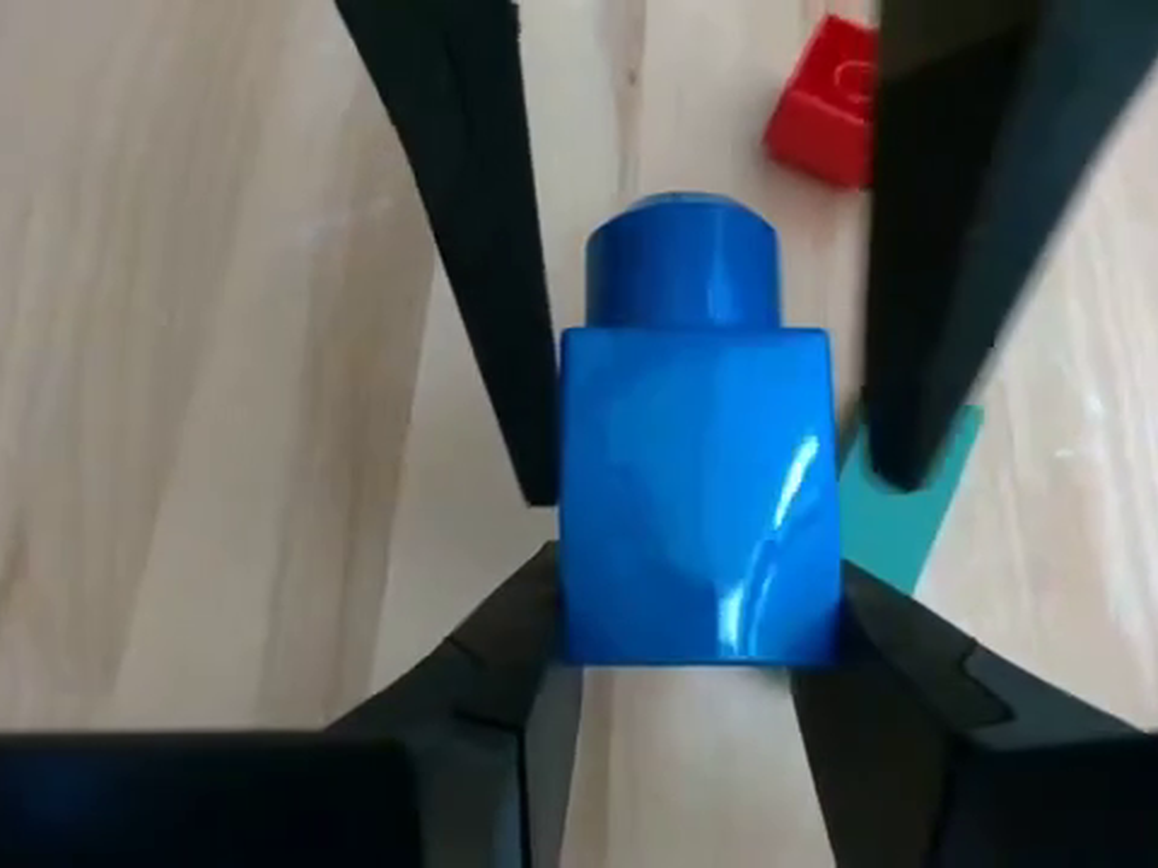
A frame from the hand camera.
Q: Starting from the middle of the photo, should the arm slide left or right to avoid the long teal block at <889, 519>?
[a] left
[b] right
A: [a]
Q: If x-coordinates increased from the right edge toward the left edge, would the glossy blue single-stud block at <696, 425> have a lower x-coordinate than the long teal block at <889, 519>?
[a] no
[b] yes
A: [a]
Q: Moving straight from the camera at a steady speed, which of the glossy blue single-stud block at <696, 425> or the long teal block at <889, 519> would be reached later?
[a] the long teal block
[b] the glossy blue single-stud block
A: [a]
